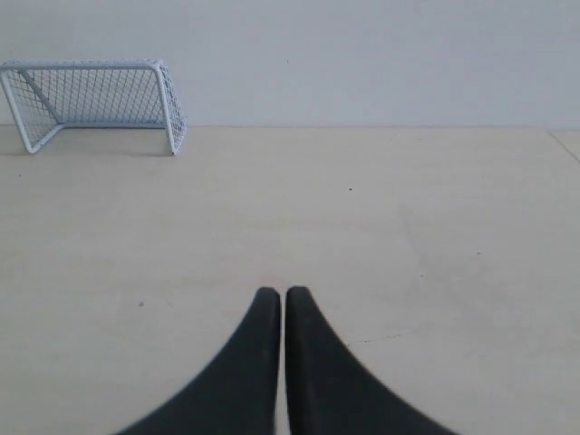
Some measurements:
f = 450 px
the surface at 47,80 z distance from camera	0.614 m.
est. distance the surface at 533,198 to the surface at 452,62	0.214 m.
the surface at 556,16 distance from viewpoint	0.569 m.
the surface at 372,150 to the surface at 345,229 straight line	0.182 m.
